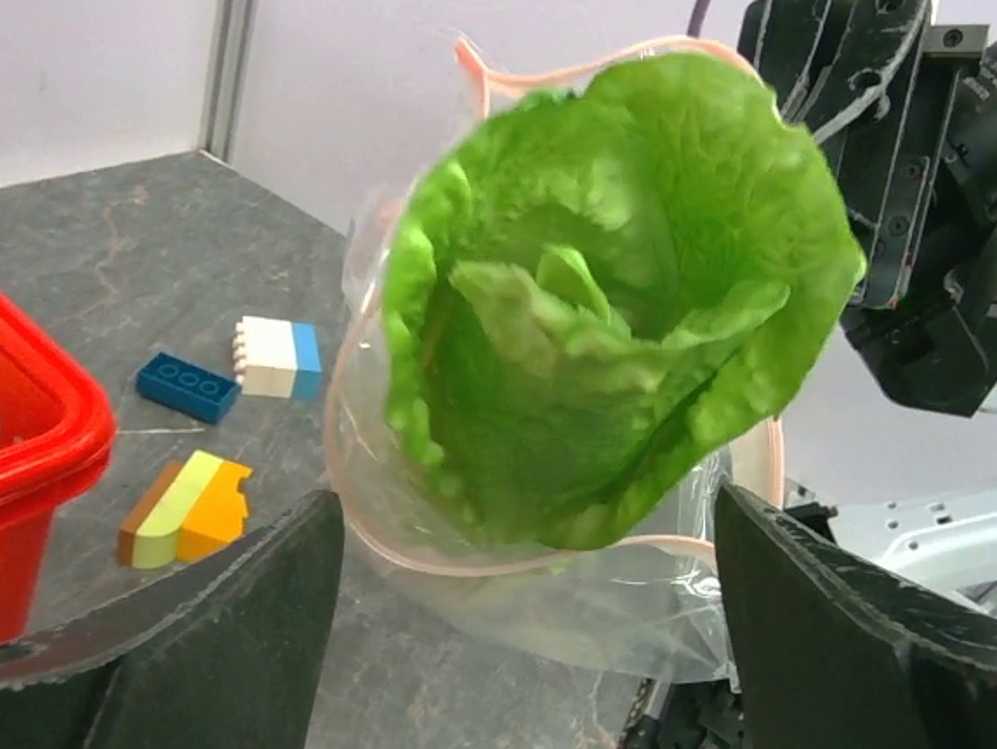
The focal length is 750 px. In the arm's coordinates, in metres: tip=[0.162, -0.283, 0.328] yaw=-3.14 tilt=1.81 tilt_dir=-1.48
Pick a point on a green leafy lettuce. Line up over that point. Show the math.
Green leafy lettuce: at (624, 261)
Spot straight below the gripper: (526, 504)
Gap right in the image: about 0.002 m
Gap up in the image: about 0.019 m
Image right, in the arm's axes = (cos(yaw), sin(yaw)) = (cos(-3.14), sin(-3.14)) = (-1.000, -0.002)
Image up, in the arm's axes = (-sin(yaw), cos(yaw)) = (0.002, -1.000)
Move = gap right * image right + gap up * image up = 0.002 * (-1.000, -0.002) + 0.019 * (0.002, -1.000) = (-0.002, -0.019) m
Target = tip + move = (0.162, -0.283) + (-0.002, -0.019) = (0.160, -0.302) m
Distance to move = sqrt((-0.002)^2 + (-0.019)^2) = 0.019 m
Lined up already (within 0.02 m)? 0.019 < 0.02, so yes
